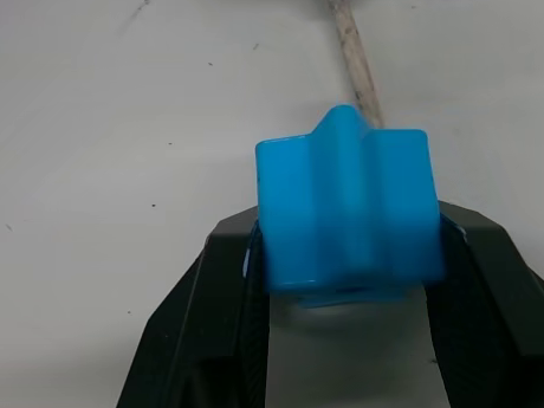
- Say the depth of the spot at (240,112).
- 10.9cm
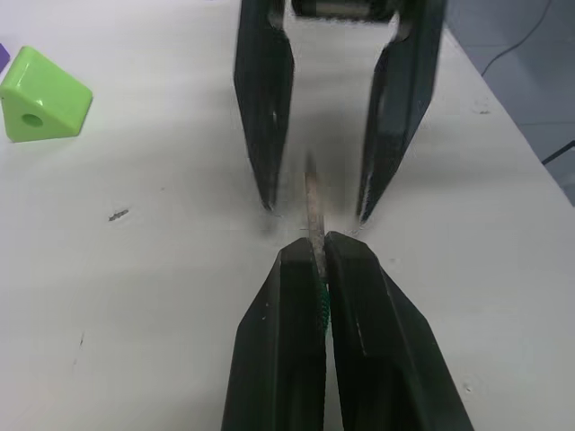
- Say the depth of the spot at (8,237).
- 13.2cm
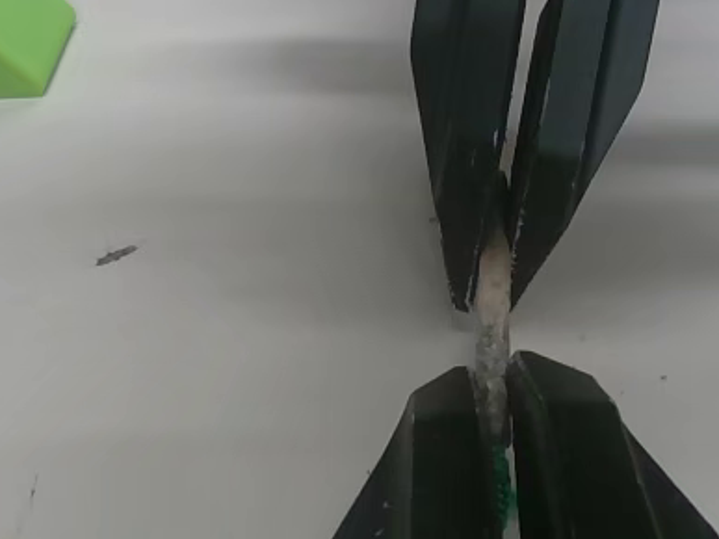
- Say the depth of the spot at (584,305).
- 12.3cm
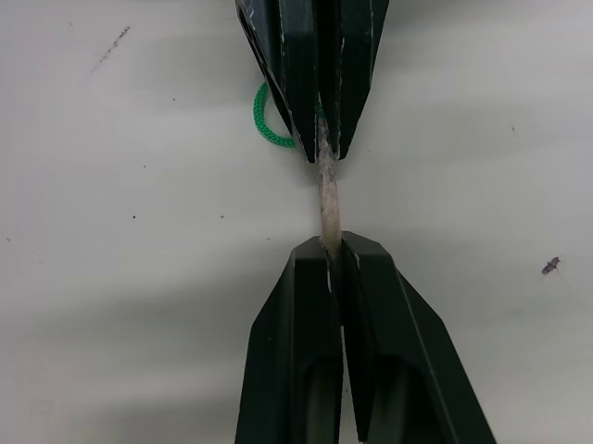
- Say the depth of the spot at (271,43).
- 7.5cm
